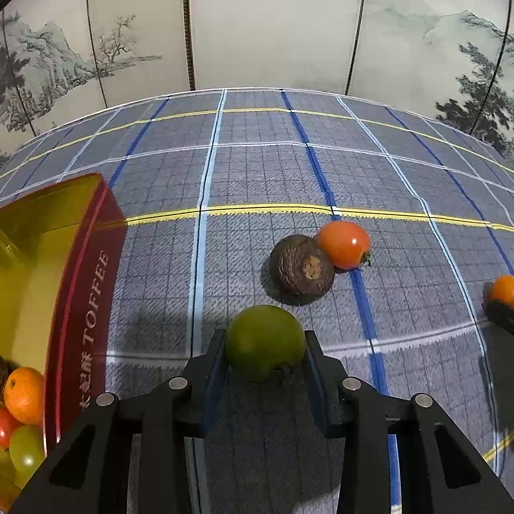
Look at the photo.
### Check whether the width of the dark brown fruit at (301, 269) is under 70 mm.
yes

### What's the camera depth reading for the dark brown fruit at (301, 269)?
129 mm

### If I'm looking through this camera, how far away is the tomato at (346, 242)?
140 mm

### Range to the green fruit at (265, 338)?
96 mm

